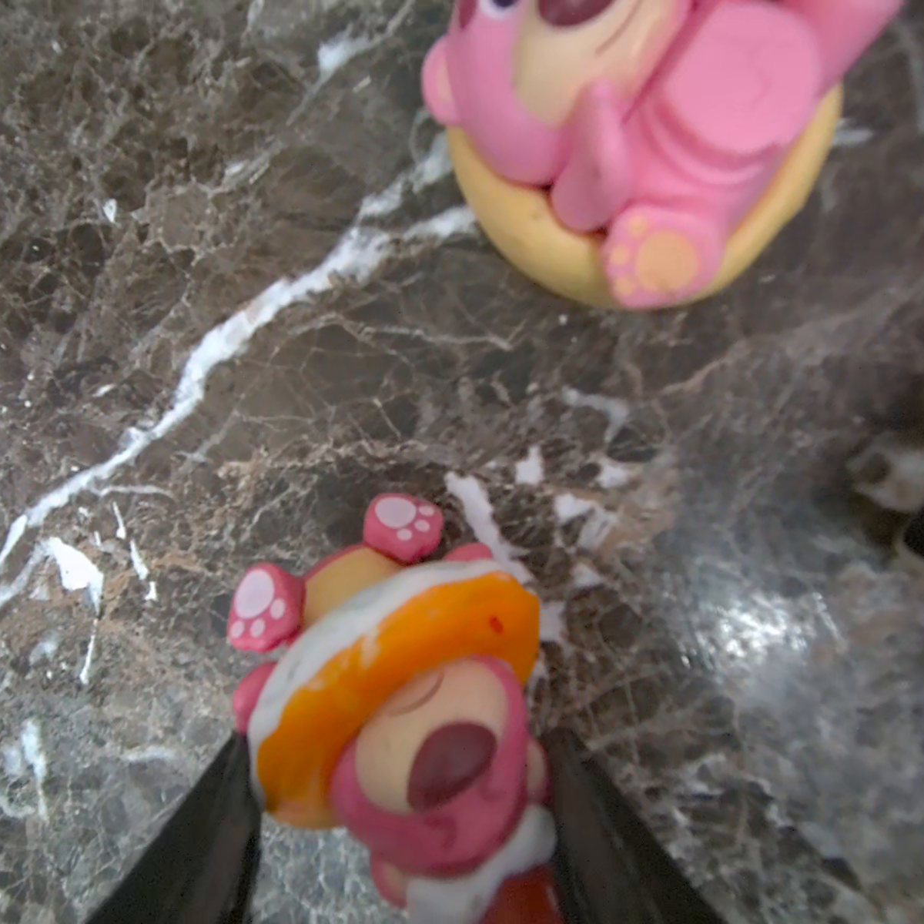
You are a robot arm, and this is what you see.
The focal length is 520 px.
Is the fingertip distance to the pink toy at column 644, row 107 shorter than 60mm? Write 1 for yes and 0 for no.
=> 0
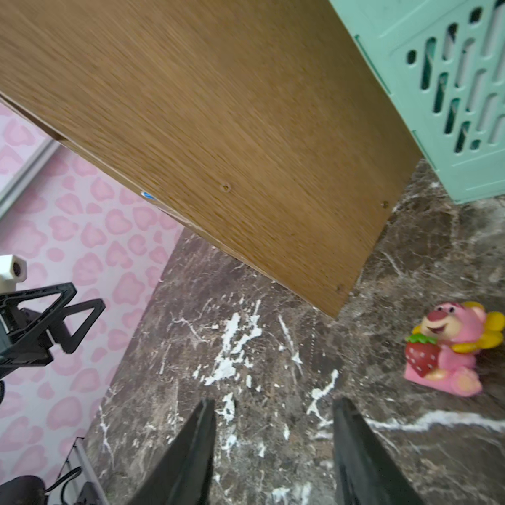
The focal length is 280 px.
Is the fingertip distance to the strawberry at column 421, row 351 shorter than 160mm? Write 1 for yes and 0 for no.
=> 1
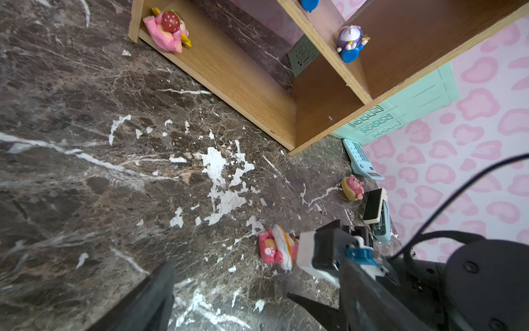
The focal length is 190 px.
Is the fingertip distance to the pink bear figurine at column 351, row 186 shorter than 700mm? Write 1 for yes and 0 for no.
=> 1
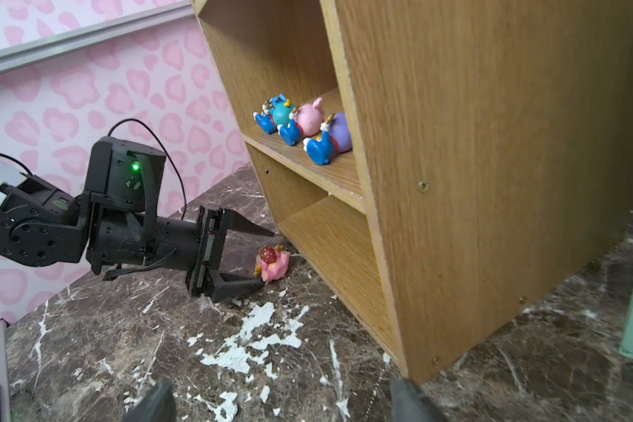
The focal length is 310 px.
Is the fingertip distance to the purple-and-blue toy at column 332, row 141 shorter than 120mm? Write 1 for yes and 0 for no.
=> 0
